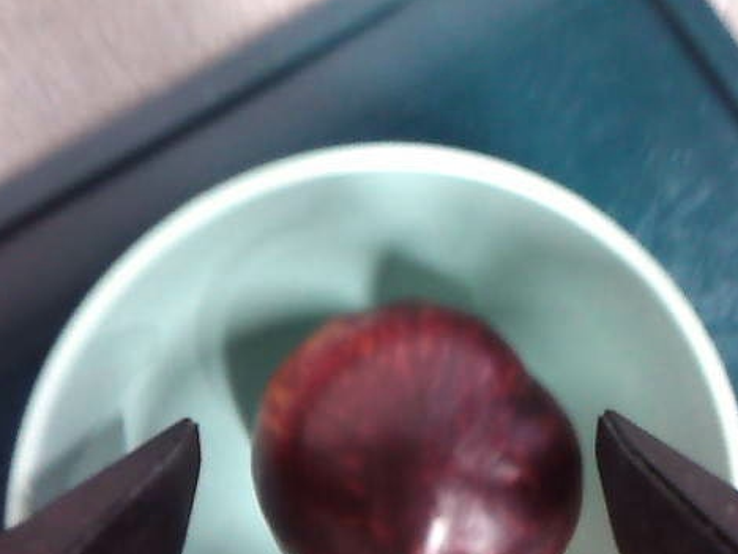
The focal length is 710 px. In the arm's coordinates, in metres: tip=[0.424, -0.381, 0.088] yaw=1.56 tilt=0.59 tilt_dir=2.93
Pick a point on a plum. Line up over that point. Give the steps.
Plum: pixel (420, 486)
Where the gripper would land: (407, 435)
Error right in the image ~ 0.001 m
Error up in the image ~ -0.008 m
Image right, in the arm's axes = (cos(yaw), sin(yaw)) = (cos(1.56), sin(1.56)) = (0.011, 1.000)
Image up, in the arm's axes = (-sin(yaw), cos(yaw)) = (-1.000, 0.011)
Move = error right * image right + error up * image up = 0.001 * (0.011, 1.000) + (-0.008) * (-1.000, 0.011) = (0.008, 0.001) m
New position = tip + move = (0.424, -0.381) + (0.008, 0.001) = (0.432, -0.380) m
Distance to move = sqrt(0.008**2 + 0.001**2) = 0.008 m
Lined up before the move (within 0.02 m)? 0.008 < 0.02, so yes
